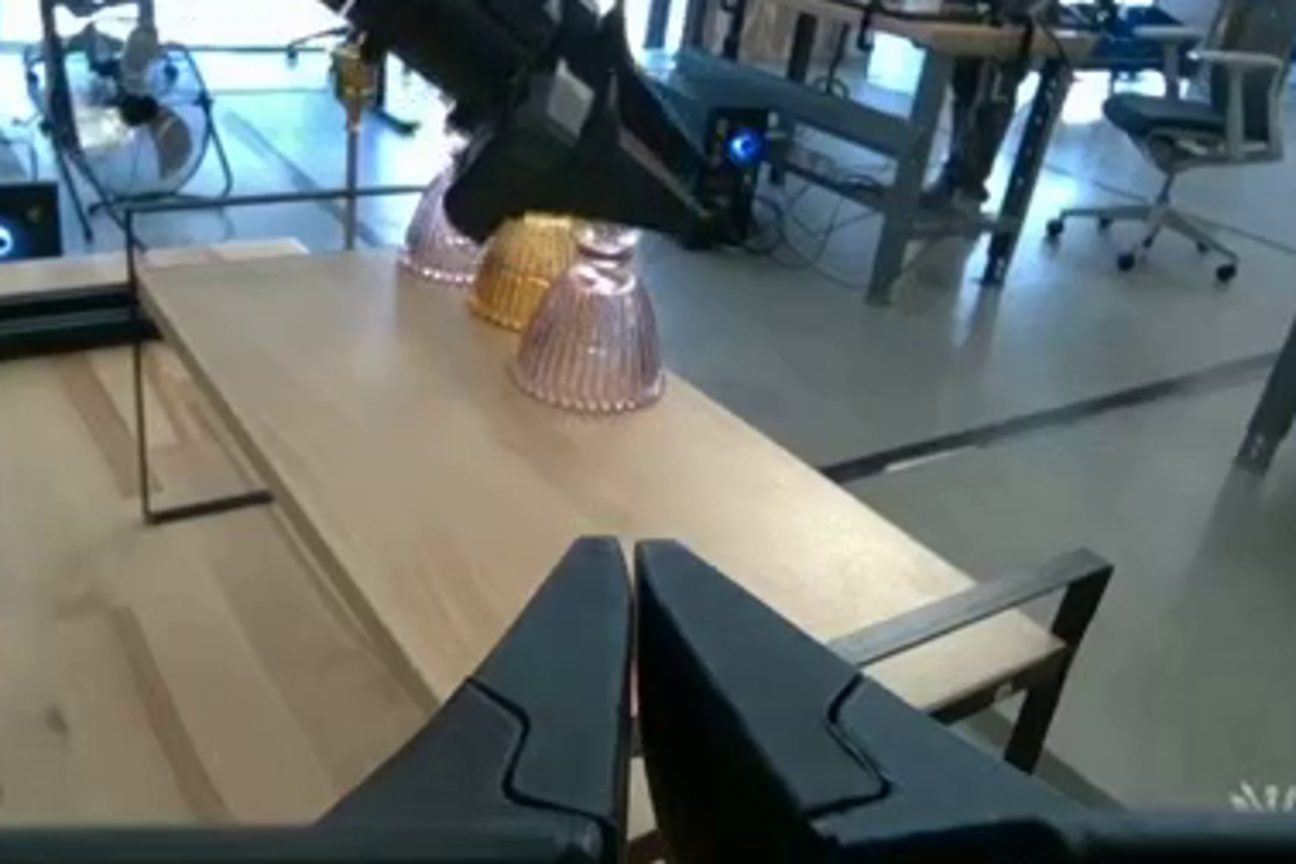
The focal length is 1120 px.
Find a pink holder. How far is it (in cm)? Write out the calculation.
Position in the image: (588, 327)
Opposite edges: (529, 320), (653, 320)
Span in the image = 653 - 529 = 124 px
Real span: about 5.4 cm
Distance = focal length * real span / span in the image = 1120 * 5.4 / 124 = 48.8 cm
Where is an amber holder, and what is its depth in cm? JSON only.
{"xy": [526, 269], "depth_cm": 53.0}
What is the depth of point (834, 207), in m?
3.766
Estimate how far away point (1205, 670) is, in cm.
200.1
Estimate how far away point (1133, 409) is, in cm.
297.0
